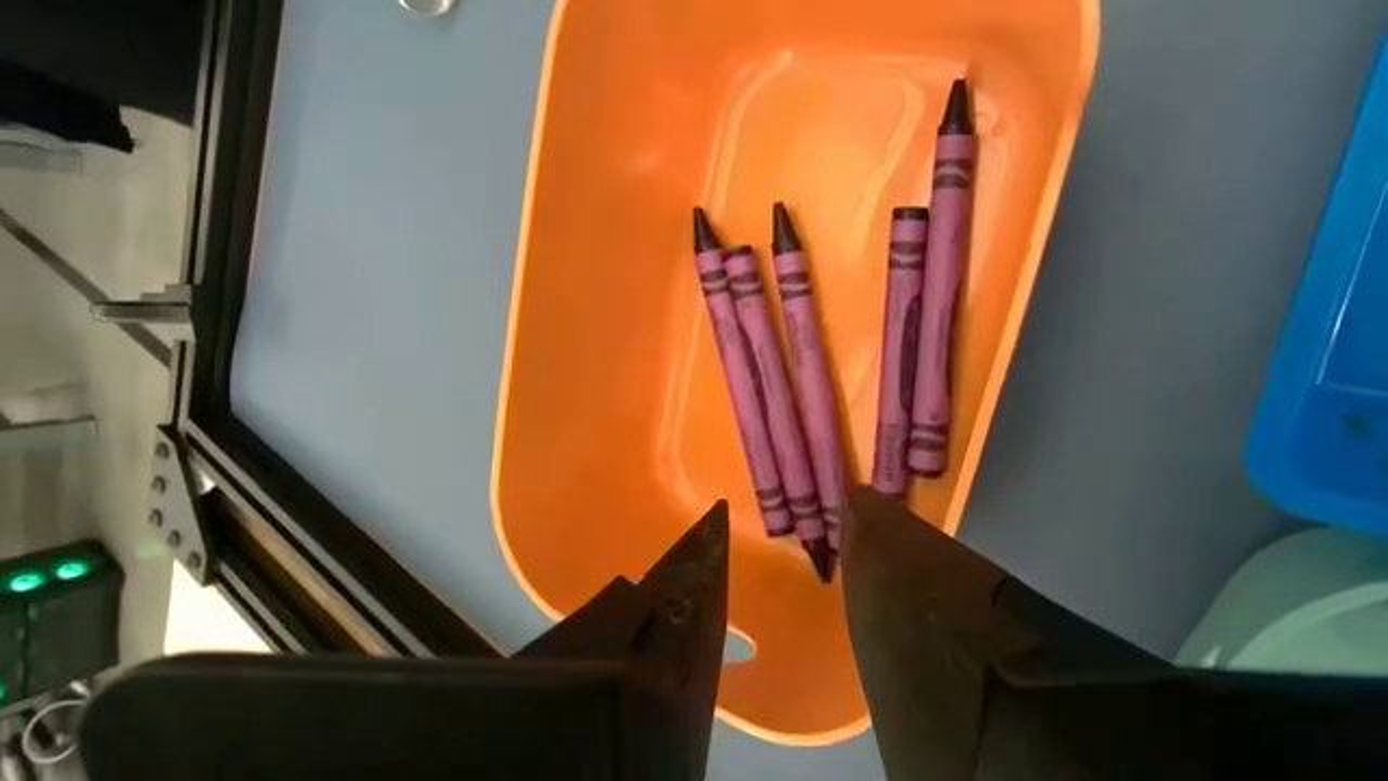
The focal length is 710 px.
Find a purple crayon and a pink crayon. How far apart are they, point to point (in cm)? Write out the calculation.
Purple crayon: pixel (740, 369), depth ≈ 18.9 cm
Pink crayon: pixel (744, 280), depth ≈ 18.5 cm
Difference in the image plane ≈ 2.3 cm
Depth difference = 18.9 - 18.5 = 0.4 cm
Distance = sqrt(difference in the image plane^2 + depth difference^2) = sqrt(2.3^2 + 0.4^2) = 2.3 cm
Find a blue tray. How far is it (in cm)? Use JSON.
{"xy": [1317, 443], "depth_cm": 10.3}
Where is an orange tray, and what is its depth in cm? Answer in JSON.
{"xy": [729, 105], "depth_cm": 18.3}
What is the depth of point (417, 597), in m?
0.285
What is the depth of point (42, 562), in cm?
240.2
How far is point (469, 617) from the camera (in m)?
0.275
